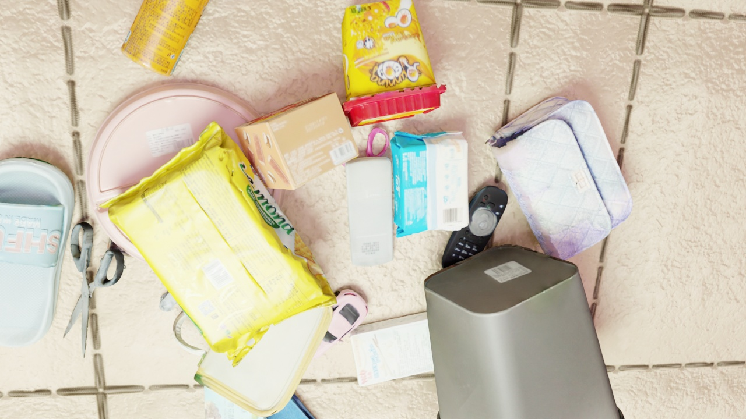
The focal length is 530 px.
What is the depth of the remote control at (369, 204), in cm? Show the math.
Opposite edges: (368, 157), (373, 265)
Physical size parallel to the image plane: about 14.2 cm
Size in pixels = sqrt((373 - 368)^2 + (265 - 157)^2) = 108 px
Distance = focal length * physical size / size in pixels = 530 * 14.2 / 108 = 69.7 cm
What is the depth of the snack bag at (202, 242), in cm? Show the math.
Opposite edges: (202, 131), (331, 305)
Physical size parallel to the image plane: about 24.2 cm
Size in pixels = sqrt((331 - 202)^2 + (305 - 131)^2) = 217 px
Distance = focal length * physical size / size in pixels = 530 * 24.2 / 217 = 59.1 cm
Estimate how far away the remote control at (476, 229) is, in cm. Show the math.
Opposite edges: (491, 185), (444, 268)
Physical size parallel to the image plane: about 13.0 cm
Size in pixels = sqrt((491 - 444)^2 + (268 - 185)^2) = 95 px
Distance = focal length * physical size / size in pixels = 530 * 13.0 / 95 = 72.5 cm
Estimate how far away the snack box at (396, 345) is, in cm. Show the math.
Opposite edges: (353, 356), (430, 340)
Physical size parallel to the image plane: about 11.2 cm
Size in pixels = sqrt((430 - 353)^2 + (356 - 340)^2) = 79 px
Distance = focal length * physical size / size in pixels = 530 * 11.2 / 79 = 75.1 cm
